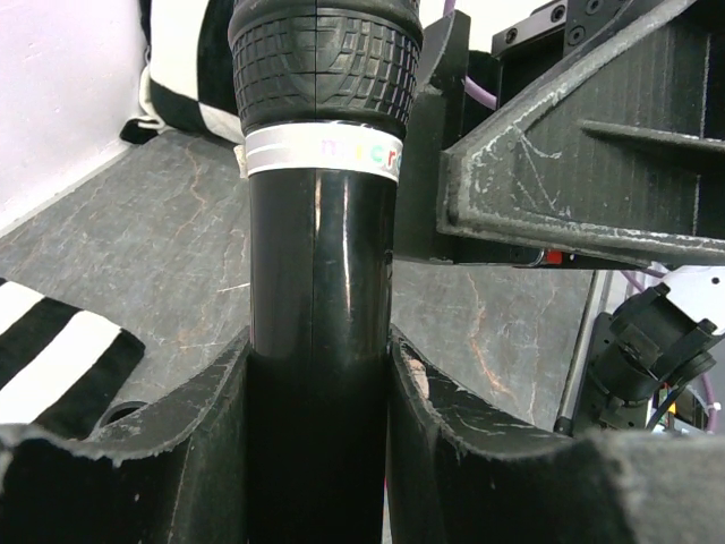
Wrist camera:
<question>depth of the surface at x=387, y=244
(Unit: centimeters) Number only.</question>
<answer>11.3</answer>
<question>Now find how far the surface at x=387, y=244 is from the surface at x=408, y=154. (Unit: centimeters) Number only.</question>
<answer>7.6</answer>
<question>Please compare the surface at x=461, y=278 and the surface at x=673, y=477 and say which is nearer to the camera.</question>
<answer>surface at x=673, y=477</answer>
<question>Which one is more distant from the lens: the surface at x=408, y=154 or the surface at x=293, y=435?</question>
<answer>surface at x=408, y=154</answer>
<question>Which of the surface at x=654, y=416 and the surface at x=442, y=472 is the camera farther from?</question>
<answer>surface at x=654, y=416</answer>
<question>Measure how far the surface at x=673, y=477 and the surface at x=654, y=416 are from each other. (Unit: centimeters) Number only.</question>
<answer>60.0</answer>
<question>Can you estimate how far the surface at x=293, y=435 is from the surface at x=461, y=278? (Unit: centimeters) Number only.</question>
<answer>58.0</answer>
